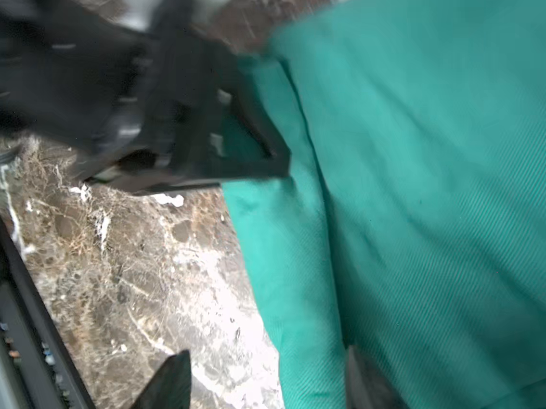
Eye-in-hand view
Operator check: the fabric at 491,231 left or right of TCP? Tell me briefly.
It's right for the fabric.
The fabric: how far in front of the fingers, along the direction the hand points? Tell me briefly.
The fabric: 69 millimeters.
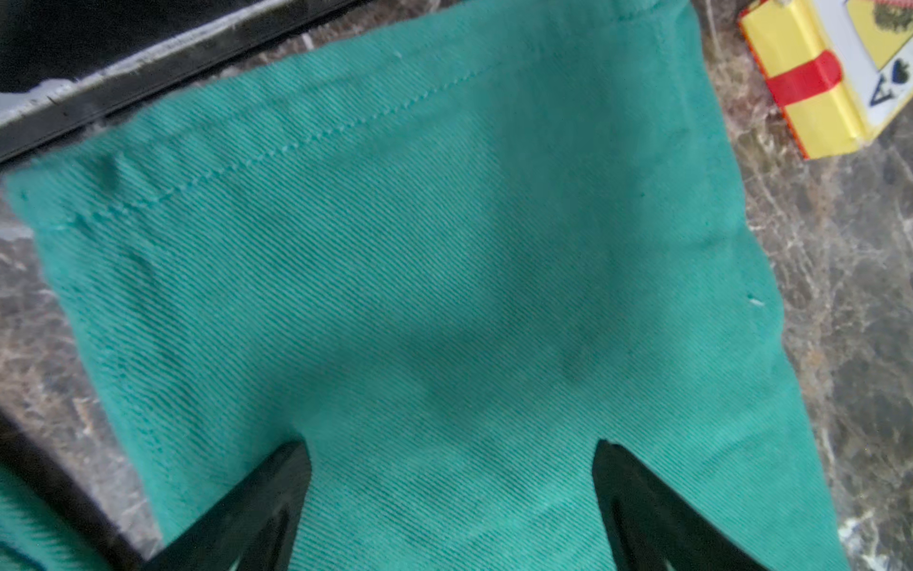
Operator check: the cloth at 410,248 left or right of TCP? Tell me briefly.
It's left for the cloth at 410,248.
The cloth at 410,248: how far in front of the fingers, along the direction the hand points? Tell me briefly.
The cloth at 410,248: 34 millimeters.
